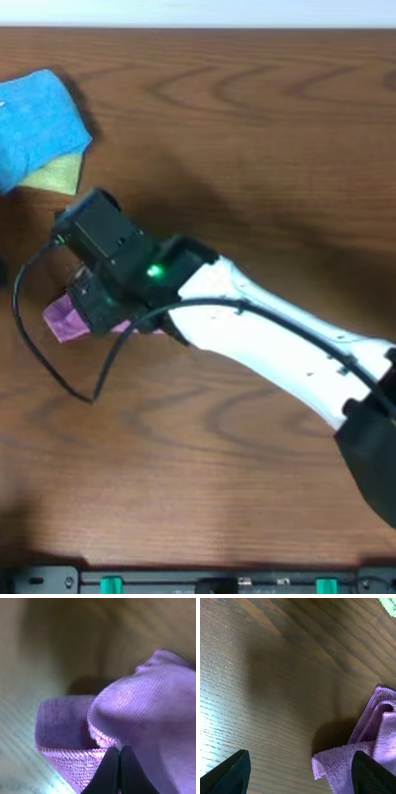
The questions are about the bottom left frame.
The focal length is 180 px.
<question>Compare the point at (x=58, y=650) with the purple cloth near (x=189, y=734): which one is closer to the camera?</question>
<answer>The nearer one is the purple cloth near (x=189, y=734).</answer>
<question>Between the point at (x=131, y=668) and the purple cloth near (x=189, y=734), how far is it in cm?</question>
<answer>I get 8.0 cm.</answer>
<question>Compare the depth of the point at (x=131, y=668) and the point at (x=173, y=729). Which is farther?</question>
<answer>My answer is the point at (x=131, y=668).</answer>
